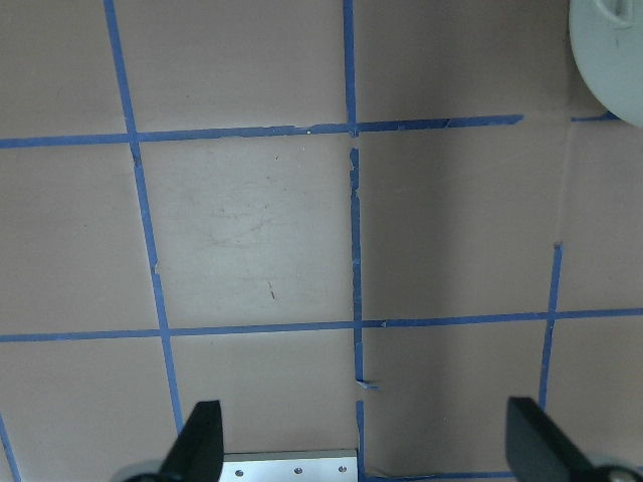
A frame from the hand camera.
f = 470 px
<question>Out of the spot at (35, 17) and the spot at (508, 259), which is closer in?</question>
<answer>spot at (35, 17)</answer>
<question>For this image, determine the depth of the spot at (402, 281). Report lengths in cm. Leave out the unit.</question>
<answer>56.1</answer>
<question>How far does the camera sit from the spot at (466, 141), in cm? Leave out the unit.</question>
<answer>50.9</answer>
<question>Depth to the spot at (26, 372), please. Report lengths in cm. Leave out the unit.</question>
<answer>59.7</answer>
<question>Depth estimate for the spot at (352, 136), please. Report lengths in cm. Leave out the unit.</question>
<answer>50.6</answer>
